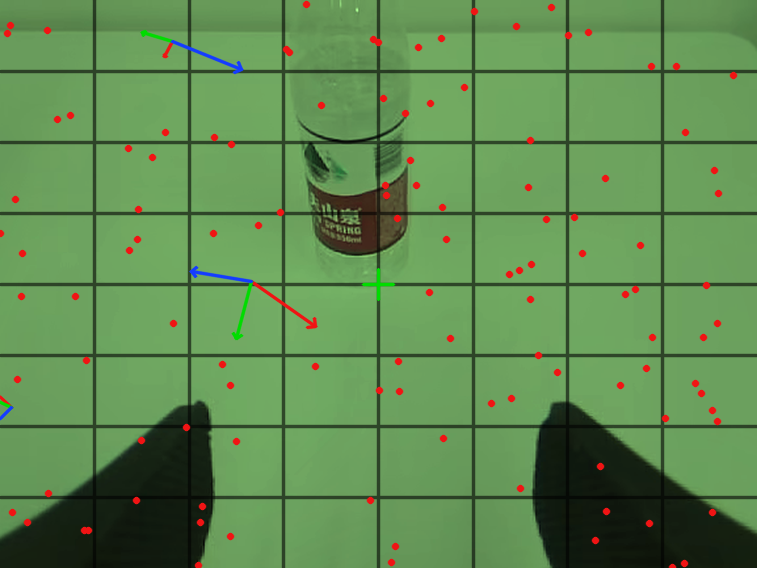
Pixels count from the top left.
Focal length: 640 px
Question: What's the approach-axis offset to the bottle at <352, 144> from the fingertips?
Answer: 24.0 centimetres

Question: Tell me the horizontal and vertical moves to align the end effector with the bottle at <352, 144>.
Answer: left 0.4 centimetres and up 0.3 centimetres

